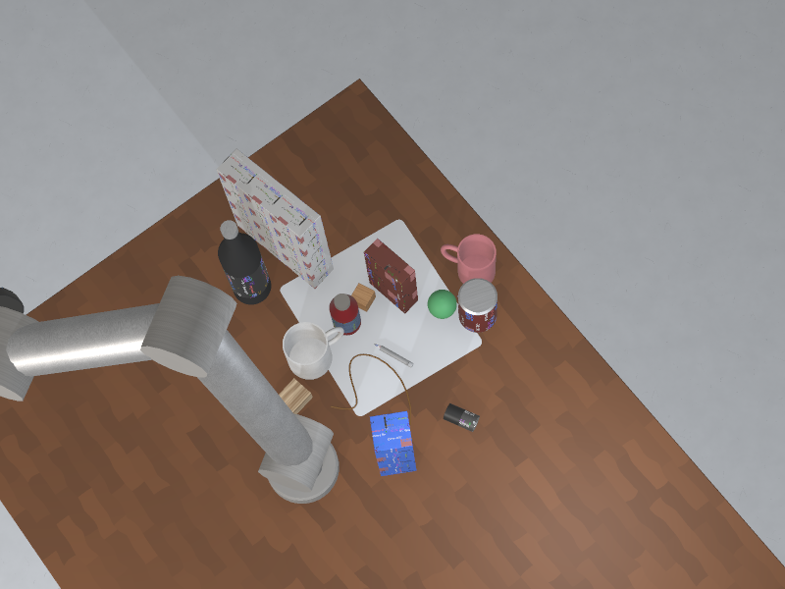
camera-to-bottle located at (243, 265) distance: 2.80 m
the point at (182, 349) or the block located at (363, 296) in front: The point at (182, 349)
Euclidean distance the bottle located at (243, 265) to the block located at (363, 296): 0.26 m
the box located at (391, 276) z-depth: 2.81 m
